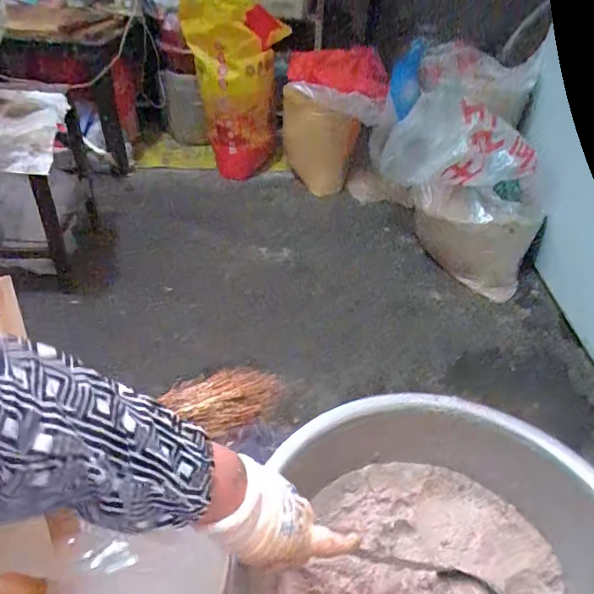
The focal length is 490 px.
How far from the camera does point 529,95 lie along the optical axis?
1.391 metres

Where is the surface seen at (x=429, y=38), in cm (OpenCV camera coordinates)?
(41.1, -79.9, 150.6)

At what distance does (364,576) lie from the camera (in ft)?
1.725

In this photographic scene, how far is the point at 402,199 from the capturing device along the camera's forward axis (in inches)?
58.07

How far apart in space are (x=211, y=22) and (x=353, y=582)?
5.041 ft

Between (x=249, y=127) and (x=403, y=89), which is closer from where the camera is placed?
(x=403, y=89)

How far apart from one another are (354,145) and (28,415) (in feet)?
4.970

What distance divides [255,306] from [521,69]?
3.353ft

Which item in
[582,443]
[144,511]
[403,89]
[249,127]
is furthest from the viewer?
[249,127]

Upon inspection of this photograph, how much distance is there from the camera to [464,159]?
1334 millimetres

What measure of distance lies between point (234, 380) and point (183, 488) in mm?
211

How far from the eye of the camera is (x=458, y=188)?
1.343m

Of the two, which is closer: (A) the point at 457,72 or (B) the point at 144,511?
(B) the point at 144,511

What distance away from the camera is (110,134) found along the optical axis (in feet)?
5.872

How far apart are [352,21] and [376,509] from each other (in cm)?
169.8

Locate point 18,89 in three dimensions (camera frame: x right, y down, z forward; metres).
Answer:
(-0.733, -0.544, 1.281)

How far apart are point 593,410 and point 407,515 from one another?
0.758 meters

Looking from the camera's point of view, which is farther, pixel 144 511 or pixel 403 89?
pixel 403 89

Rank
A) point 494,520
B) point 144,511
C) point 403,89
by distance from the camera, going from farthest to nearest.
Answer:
point 403,89 > point 494,520 > point 144,511

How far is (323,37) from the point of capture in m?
1.757

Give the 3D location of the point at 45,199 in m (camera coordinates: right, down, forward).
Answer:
(-0.585, -0.227, 1.135)

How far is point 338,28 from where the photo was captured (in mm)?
1735

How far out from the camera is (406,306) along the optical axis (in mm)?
1357
